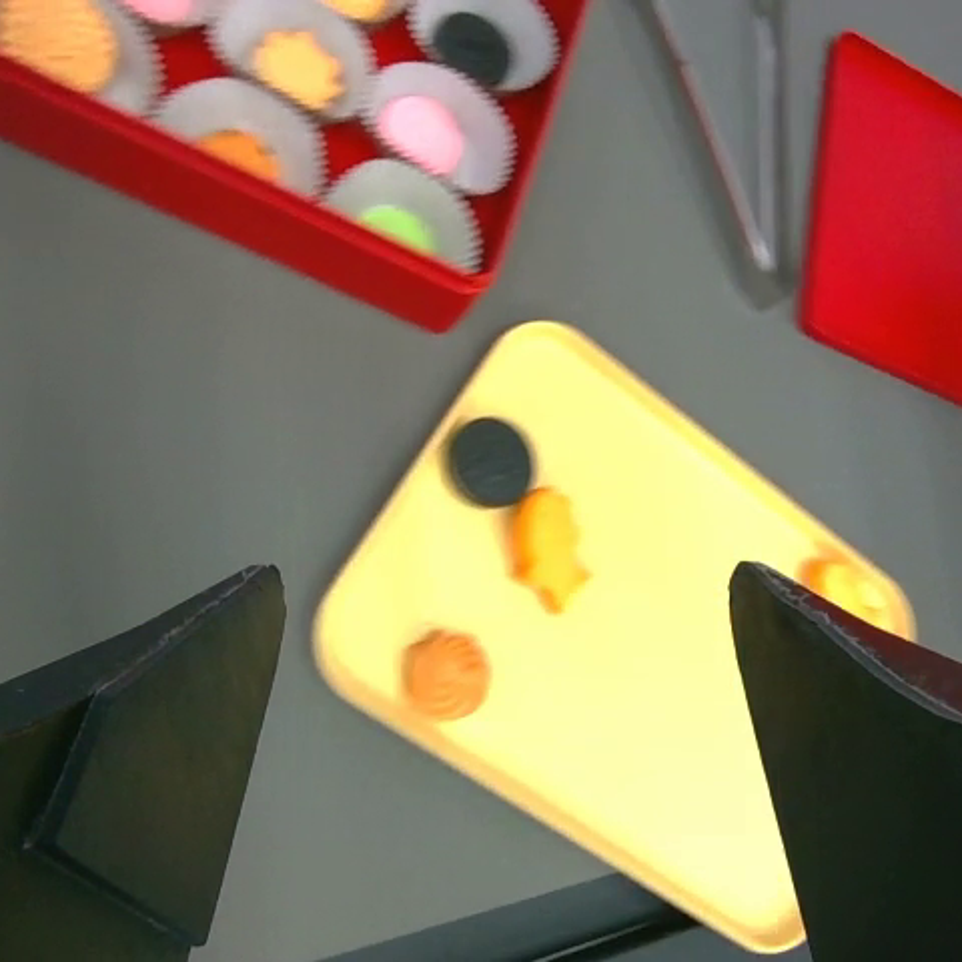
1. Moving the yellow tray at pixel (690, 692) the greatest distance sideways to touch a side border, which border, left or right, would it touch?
Left
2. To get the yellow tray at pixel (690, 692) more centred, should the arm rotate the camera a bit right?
Yes
